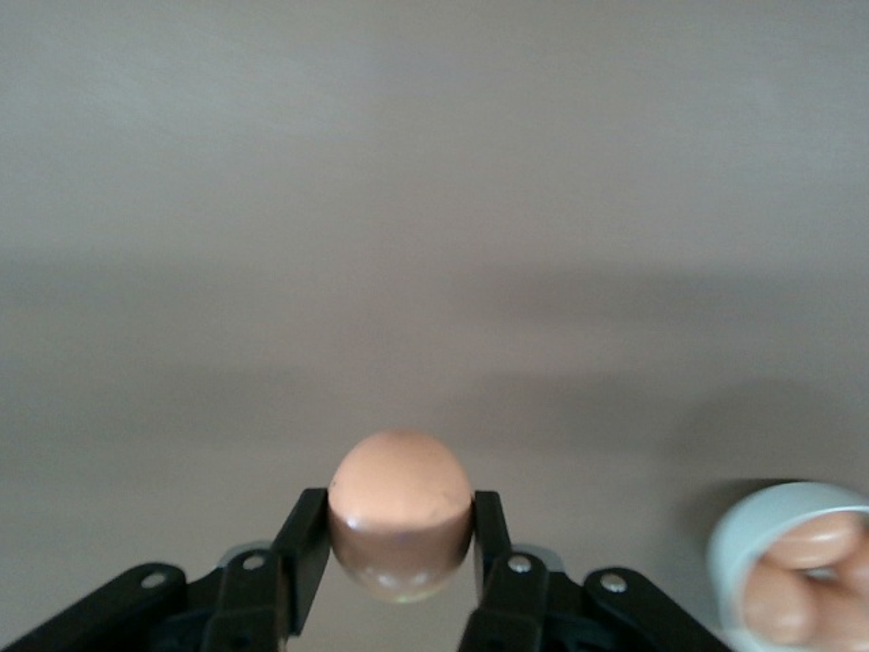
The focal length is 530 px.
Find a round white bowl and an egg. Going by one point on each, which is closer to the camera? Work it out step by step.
Round white bowl: pixel (794, 564), depth ≈ 30.7 cm
Egg: pixel (402, 508), depth ≈ 14.9 cm
Depths: 14.9 < 30.7
Closer: egg
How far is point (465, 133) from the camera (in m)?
0.28
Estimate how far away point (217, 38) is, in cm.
27.0
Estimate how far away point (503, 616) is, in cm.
9.3
